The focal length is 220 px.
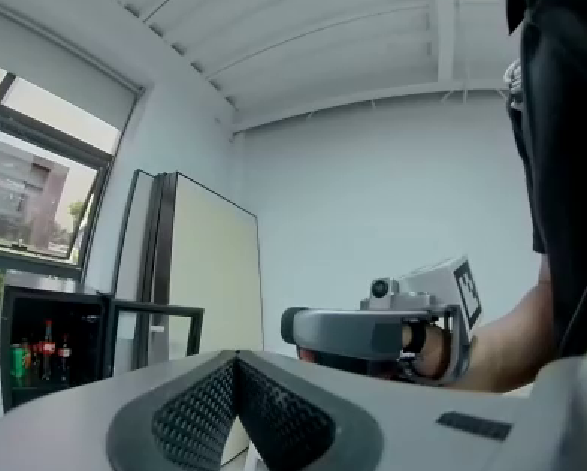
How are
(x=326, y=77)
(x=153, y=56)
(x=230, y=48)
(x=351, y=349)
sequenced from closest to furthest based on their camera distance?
(x=351, y=349) → (x=153, y=56) → (x=230, y=48) → (x=326, y=77)

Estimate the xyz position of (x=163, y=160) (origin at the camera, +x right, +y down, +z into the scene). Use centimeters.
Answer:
(-92.0, -56.6, 141.9)

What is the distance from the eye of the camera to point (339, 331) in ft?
0.424

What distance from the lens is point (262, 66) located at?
1624mm

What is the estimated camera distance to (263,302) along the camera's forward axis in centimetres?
171.1

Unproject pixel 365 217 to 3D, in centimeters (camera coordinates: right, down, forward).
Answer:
(50.5, -12.6, 161.4)

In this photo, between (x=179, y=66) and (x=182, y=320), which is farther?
(x=179, y=66)

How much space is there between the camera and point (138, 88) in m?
1.342

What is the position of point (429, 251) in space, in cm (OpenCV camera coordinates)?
(88.1, 9.7, 142.2)

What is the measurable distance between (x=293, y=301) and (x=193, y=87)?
6.451ft

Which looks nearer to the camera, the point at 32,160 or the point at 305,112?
the point at 32,160

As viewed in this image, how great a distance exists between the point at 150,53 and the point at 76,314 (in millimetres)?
1831

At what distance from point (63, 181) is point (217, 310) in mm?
1404

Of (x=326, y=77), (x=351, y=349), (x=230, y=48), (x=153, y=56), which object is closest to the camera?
(x=351, y=349)

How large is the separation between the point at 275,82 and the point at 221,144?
75.7cm

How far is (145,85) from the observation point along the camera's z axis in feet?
4.475

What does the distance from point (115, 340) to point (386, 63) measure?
2.388 metres

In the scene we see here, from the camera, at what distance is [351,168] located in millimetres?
1728

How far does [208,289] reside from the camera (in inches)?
48.06

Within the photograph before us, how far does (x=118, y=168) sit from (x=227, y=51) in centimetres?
125.1

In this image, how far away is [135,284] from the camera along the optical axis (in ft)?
3.580

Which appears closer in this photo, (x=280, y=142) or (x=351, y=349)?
(x=351, y=349)

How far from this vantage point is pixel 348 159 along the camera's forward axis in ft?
5.752
